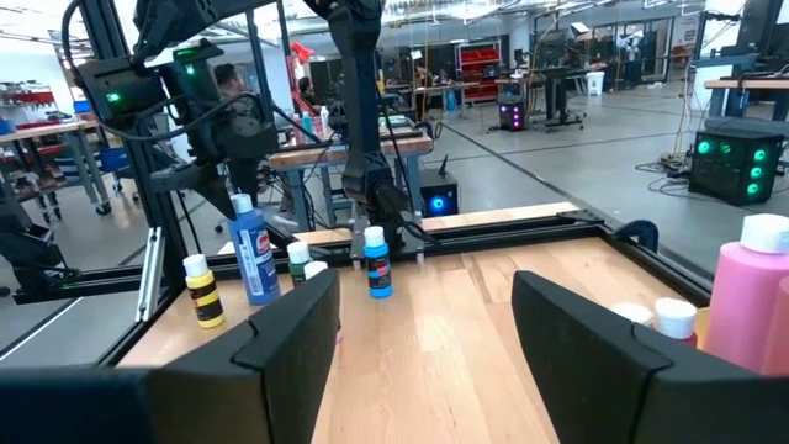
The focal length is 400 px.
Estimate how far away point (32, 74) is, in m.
4.199
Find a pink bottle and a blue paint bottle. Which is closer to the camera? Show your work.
Pink bottle: pixel (752, 270), depth ≈ 29.5 cm
Blue paint bottle: pixel (248, 227), depth ≈ 55.6 cm
Depths: 29.5 < 55.6
Closer: pink bottle
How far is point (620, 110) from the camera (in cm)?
591.6
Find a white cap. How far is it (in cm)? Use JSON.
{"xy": [674, 322], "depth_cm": 30.9}
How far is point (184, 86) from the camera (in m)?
0.467
